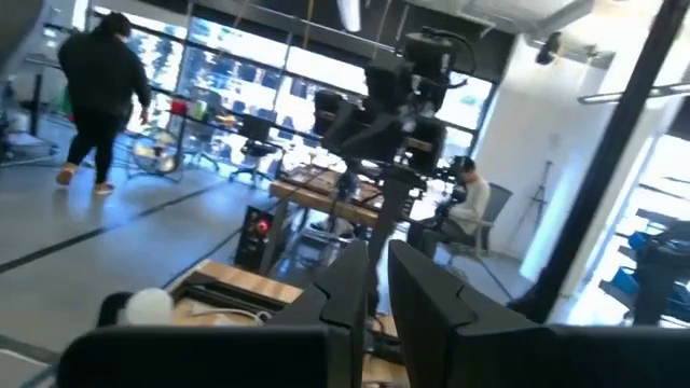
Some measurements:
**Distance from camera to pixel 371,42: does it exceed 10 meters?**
nope

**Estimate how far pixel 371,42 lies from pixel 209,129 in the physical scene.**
2.28 meters

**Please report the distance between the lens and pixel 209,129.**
4.31 meters

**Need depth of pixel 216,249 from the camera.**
2.80 meters

